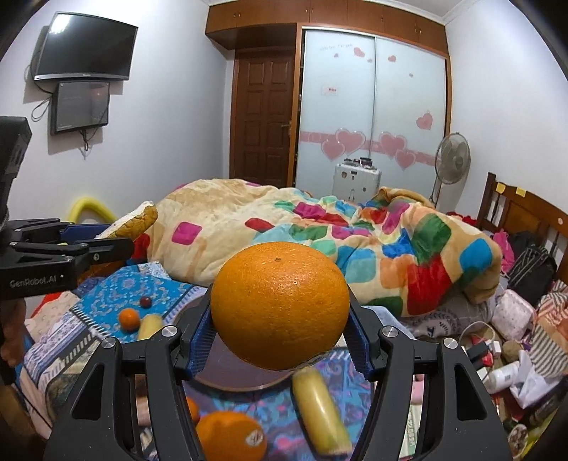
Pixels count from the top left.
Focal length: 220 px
Operator: The purple plate at pixel <231, 372> is how far from the camera, in millimeters?
Robot: 224 mm
Operator: What is the direct line distance between the yellow banana-like fruit at pixel <318, 410> and pixel <272, 254>, in millimeters?
Robot: 188 mm
Operator: Checking: how far is the yellow banana-like fruit at pixel <318, 410> from my camera right now, in millimeters?
Robot: 164 mm
Operator: Is pixel <278, 123> further away from the camera than pixel <309, 419>?
Robot: Yep
Operator: For pixel <357, 100> and pixel <146, 222>, which is farther from the camera?
Robot: Pixel <357, 100>
Operator: quick check: pixel <272, 254> or pixel <160, 143> closer to cam?
Robot: Pixel <272, 254>
Operator: Along the viewing direction, how far away is pixel <408, 107>, in millimeters?
Robot: 1508 mm
